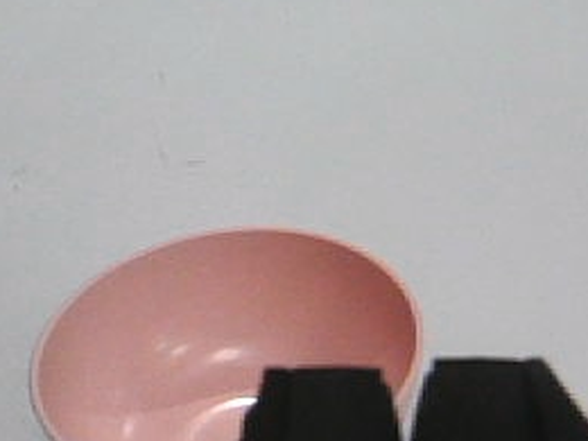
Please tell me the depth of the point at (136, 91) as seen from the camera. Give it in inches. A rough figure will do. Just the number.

27

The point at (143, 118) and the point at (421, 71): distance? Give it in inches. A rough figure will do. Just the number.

7

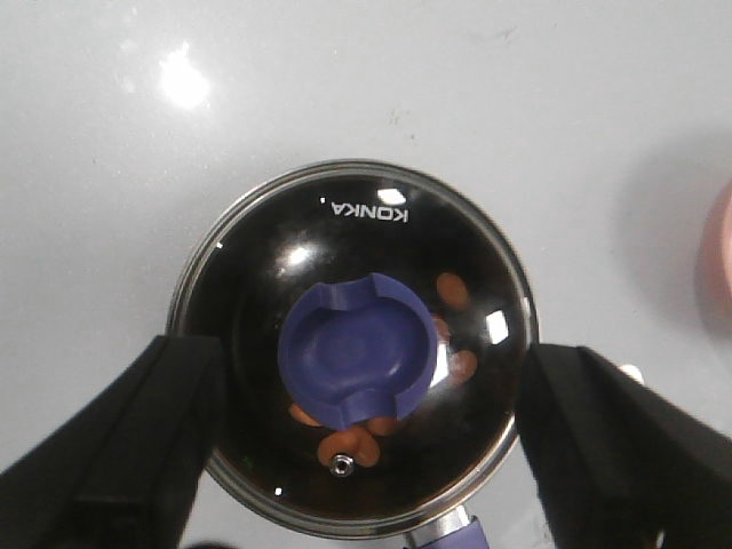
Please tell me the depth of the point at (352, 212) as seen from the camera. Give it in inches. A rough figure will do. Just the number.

10

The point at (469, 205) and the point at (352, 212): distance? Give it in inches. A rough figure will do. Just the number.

2

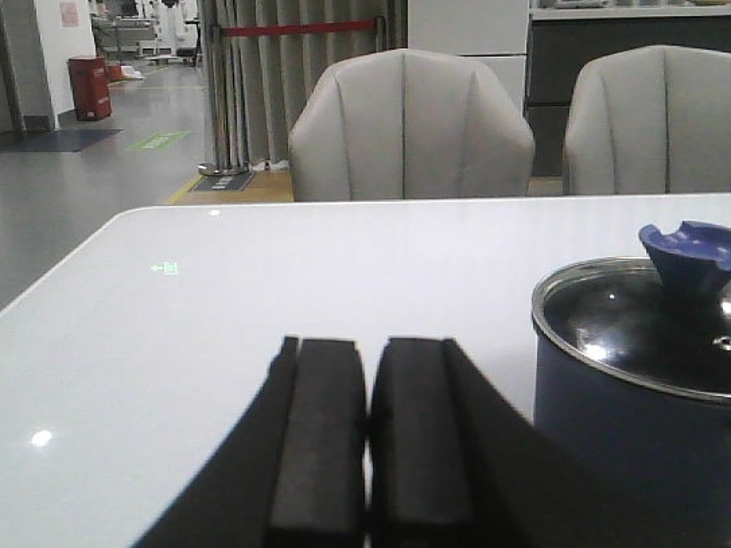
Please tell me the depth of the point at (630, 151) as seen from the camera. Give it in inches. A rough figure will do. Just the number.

51

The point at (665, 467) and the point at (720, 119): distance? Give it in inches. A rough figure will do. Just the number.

45

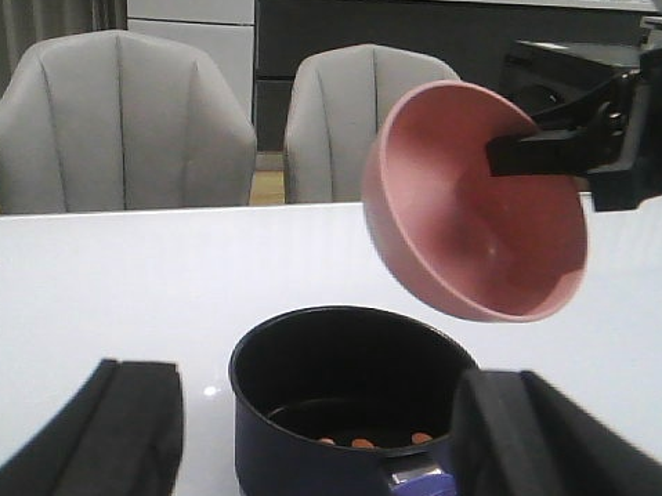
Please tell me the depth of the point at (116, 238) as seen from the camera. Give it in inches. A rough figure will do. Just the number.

32

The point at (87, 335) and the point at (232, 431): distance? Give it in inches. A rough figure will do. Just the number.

8

